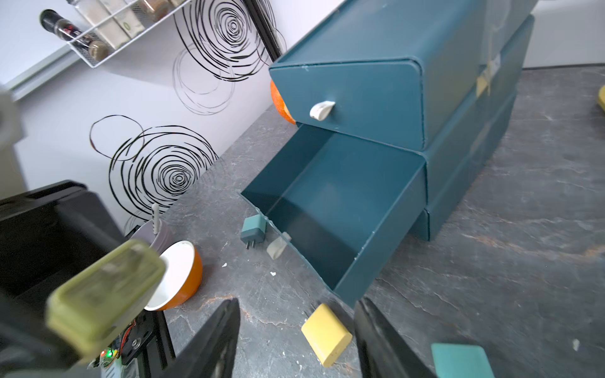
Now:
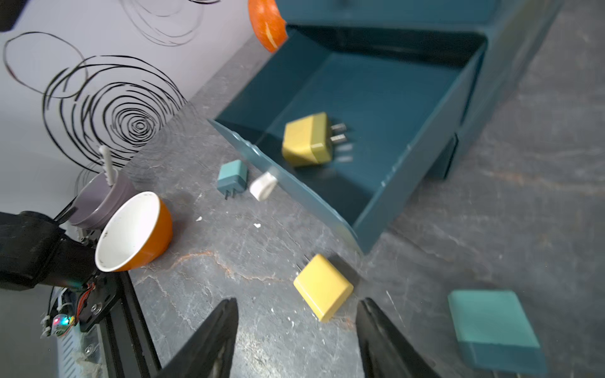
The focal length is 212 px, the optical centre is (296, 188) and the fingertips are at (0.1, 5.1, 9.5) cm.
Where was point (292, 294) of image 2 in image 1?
[300, 340]
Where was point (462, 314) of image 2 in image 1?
[440, 366]
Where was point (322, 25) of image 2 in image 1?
[320, 128]
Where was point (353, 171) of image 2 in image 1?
[345, 235]
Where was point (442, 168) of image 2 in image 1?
[424, 232]
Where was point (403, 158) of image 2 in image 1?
[369, 239]
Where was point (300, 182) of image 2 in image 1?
[298, 252]
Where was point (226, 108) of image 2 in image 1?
[250, 183]
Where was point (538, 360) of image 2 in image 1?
out of view
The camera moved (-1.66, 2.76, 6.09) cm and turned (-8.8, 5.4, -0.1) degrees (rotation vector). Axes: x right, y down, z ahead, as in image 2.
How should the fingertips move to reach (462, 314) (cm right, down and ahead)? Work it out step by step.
Match in image 1: (440, 366)
Lens distortion: small
Corrected for the turn = (440, 366) rotated by (8.8, -5.4, 0.1) degrees = (400, 309)
Shift in x = 400 - 462 = -62 px
Pixels from centre = 400 - 296 = 104 px
Depth = (focal length * move right - pixels from centre * move ahead) / shift = (212 * (-1.66) - 104 * 6.09) / (-62) = (-351.92 - 633.36) / (-62) = -985.28 / (-62) = 15.9 cm
Right of the camera ~ 12.6 cm
Down from the camera ~ 8.8 cm
Offset = (right, down, depth) - fingertips = (12.6, 8.8, 15.9) - (0.1, 5.1, 9.5) = (12.5, 3.7, 6.4) cm
Between the fingers? no
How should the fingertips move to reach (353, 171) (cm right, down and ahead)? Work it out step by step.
Match in image 1: (345, 235)
Lens distortion: small, but non-square pixels can throw off triangulation
Depth by eye ~ 19.3 cm
Right of the camera = (x - centre x) * depth / focal length = (353 - 296) * 19.3 / 212 = 5.2 cm
Down from the camera = (y - centre y) * depth / focal length = (171 - 188) * 19.3 / 212 = -1.5 cm
Offset = (right, down, depth) - fingertips = (5.2, -1.5, 19.3) - (0.1, 5.1, 9.5) = (5.1, -6.6, 9.8) cm
Between the fingers? no
